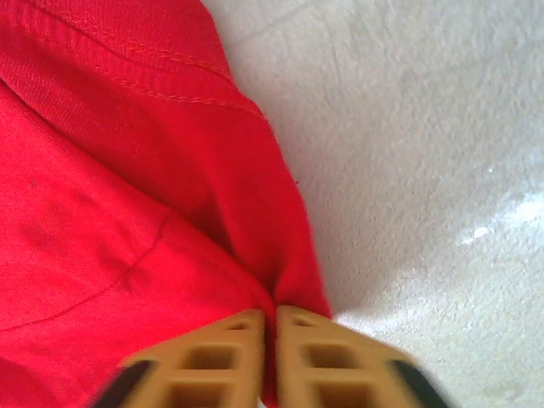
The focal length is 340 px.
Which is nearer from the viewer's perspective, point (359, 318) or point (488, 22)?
point (488, 22)

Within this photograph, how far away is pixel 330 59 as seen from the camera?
74 mm

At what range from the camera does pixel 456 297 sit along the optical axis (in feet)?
0.285

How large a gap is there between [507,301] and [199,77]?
9.4 centimetres

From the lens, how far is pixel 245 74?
0.079m

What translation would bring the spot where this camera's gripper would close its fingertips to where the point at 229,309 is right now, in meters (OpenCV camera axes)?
(-0.013, -0.002, 0.005)

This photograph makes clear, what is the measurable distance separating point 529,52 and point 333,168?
0.146 feet

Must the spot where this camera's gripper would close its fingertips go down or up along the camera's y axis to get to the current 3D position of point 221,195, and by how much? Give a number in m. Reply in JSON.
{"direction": "up", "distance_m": 0.035}

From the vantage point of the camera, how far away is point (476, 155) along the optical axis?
0.074 metres

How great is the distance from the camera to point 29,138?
9.2 cm

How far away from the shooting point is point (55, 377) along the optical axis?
141mm

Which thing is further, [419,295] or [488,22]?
[419,295]

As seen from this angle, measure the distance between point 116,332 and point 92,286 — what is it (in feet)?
0.070

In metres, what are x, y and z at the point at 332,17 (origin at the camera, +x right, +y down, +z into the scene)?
(0.013, -0.039, 0.070)

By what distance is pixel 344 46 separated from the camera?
7.2 centimetres

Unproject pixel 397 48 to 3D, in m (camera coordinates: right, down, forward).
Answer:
(0.027, -0.032, 0.070)

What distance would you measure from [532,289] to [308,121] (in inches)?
2.70

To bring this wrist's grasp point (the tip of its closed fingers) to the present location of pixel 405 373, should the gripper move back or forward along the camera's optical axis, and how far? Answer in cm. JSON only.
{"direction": "back", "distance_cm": 3.4}

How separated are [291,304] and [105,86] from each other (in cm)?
7.4

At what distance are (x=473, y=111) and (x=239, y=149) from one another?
5.3 centimetres

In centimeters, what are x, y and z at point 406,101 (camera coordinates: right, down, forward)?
(3.0, -2.2, 7.3)

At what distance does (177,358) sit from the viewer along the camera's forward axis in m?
0.065

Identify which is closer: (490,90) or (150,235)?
(490,90)

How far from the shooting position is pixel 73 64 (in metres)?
0.084

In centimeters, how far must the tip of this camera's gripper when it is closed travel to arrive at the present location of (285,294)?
1.1
